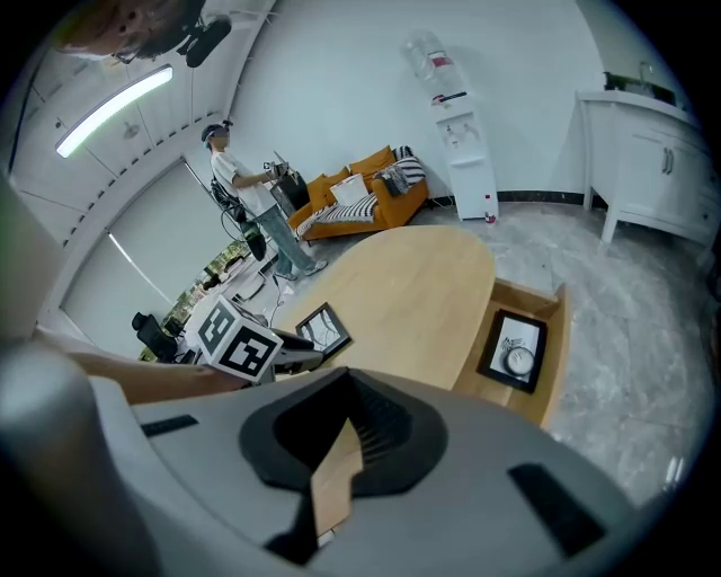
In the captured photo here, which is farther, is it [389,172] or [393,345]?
[389,172]

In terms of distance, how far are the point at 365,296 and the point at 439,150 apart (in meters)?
1.486

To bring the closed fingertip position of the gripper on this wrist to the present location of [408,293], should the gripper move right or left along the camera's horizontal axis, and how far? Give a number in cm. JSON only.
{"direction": "right", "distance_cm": 12.7}

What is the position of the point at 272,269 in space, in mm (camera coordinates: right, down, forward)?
(-1331, -280, 2717)

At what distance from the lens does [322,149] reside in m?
1.669

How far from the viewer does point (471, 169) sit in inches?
32.37

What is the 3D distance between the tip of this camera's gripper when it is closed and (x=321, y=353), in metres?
0.213

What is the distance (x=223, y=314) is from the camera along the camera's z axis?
16.4 centimetres

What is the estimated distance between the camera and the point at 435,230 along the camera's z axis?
45.0cm

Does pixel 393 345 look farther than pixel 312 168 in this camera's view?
No

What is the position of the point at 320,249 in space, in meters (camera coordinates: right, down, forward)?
(-0.399, -0.484, 2.183)

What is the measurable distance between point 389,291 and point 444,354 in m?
0.185

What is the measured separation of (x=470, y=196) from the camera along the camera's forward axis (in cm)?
95.4

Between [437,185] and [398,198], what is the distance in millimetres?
574

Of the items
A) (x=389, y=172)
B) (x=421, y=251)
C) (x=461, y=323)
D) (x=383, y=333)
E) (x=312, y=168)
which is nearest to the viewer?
(x=461, y=323)

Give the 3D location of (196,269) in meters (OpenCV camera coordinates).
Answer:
(-2.654, -0.285, 2.327)

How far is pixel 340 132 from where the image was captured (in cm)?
139.2

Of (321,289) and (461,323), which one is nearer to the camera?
(461,323)

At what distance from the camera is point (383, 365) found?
26.0 cm

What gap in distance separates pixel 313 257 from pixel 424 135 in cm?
172.5

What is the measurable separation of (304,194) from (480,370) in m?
2.787

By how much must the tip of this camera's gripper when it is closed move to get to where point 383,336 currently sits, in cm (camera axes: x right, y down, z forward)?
(6.7, 3.9, 19.5)

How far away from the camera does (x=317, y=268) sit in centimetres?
177.9

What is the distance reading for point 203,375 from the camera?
13.7 cm

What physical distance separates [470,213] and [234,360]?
1472mm

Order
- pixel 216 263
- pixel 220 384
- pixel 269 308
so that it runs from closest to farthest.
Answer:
pixel 220 384, pixel 269 308, pixel 216 263

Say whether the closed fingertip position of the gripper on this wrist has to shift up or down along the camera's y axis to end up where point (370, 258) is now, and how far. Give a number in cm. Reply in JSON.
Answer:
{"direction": "up", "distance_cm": 13.8}
